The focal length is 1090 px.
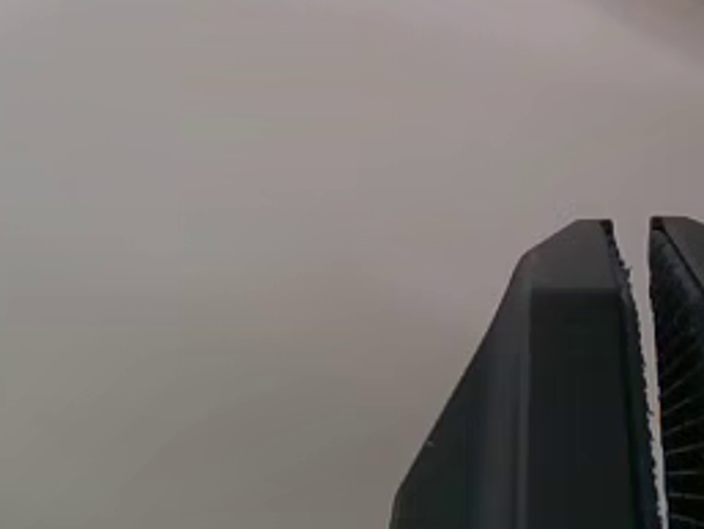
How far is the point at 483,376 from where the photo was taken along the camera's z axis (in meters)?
0.074

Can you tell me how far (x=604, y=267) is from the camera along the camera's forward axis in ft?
0.265

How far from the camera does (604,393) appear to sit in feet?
0.225

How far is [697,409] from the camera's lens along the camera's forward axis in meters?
0.071
